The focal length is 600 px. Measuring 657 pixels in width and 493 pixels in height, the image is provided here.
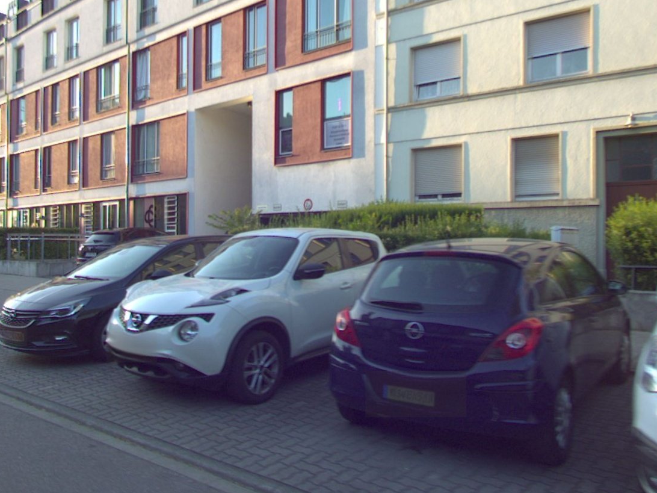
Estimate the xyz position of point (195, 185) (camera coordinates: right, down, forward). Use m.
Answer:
(-5.74, -2.55, 25.27)

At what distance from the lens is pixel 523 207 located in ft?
54.9

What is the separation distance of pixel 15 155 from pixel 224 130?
59.1 feet

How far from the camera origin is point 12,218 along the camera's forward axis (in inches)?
1468

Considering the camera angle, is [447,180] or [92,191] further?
[92,191]

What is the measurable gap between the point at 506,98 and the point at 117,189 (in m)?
19.6

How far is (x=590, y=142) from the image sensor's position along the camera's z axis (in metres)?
15.8

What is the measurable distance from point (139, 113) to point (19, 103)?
1445cm

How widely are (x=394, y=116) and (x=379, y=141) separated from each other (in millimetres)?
881

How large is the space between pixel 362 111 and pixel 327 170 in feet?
7.53

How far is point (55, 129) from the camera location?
33.4 m

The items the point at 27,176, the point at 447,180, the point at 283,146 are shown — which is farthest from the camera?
the point at 27,176

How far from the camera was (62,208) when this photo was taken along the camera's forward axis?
33217 mm

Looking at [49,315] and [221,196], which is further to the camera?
[221,196]

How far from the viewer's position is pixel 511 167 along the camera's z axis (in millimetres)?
16957

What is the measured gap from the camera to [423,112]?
18.4 metres

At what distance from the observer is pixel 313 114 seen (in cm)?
2091

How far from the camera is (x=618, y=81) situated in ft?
50.7

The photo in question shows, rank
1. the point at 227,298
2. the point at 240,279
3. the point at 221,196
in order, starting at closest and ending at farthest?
the point at 227,298 < the point at 240,279 < the point at 221,196

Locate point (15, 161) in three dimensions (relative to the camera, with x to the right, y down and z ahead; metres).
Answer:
(-20.50, -5.46, 37.45)

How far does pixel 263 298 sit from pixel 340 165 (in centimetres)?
1506

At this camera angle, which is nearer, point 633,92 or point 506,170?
point 633,92

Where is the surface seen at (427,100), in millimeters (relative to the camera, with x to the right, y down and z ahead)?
(2947, -4271, 18405)
